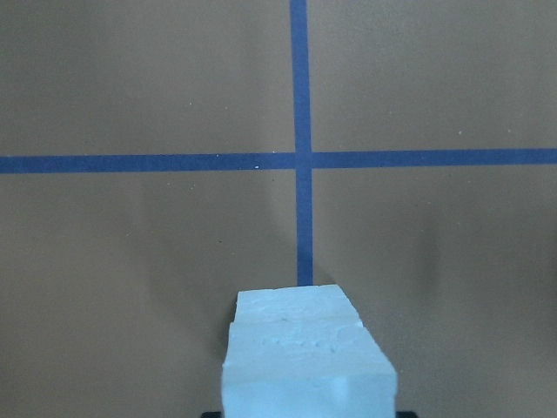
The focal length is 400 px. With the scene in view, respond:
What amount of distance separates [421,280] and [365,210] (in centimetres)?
5.9

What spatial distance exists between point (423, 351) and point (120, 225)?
0.679 feet

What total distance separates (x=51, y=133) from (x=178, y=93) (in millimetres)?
77

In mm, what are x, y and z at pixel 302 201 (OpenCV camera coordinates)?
(15, -6, 249)

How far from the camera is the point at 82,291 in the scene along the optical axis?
0.24 m

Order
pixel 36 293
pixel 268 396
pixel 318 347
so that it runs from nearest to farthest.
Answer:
pixel 268 396, pixel 318 347, pixel 36 293

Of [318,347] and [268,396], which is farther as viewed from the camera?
[318,347]

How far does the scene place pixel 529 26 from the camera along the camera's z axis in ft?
0.82

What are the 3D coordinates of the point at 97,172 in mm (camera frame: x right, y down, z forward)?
(-107, -22, 238)

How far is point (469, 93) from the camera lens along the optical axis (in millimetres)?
251

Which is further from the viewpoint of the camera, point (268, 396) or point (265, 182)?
point (265, 182)

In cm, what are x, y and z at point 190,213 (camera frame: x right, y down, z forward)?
(-5.3, 0.2, 24.4)

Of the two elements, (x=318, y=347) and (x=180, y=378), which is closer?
(x=318, y=347)

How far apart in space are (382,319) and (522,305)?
0.09 m

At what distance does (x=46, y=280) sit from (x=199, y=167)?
114 mm

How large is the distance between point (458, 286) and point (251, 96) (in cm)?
17.8

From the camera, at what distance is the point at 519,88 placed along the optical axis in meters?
0.25

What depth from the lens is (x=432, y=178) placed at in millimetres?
254

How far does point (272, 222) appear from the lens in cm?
24.8

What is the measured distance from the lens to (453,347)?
0.865 feet

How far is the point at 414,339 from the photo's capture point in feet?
0.86

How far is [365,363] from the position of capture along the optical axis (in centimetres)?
15.1

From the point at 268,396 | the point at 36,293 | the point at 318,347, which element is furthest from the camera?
the point at 36,293
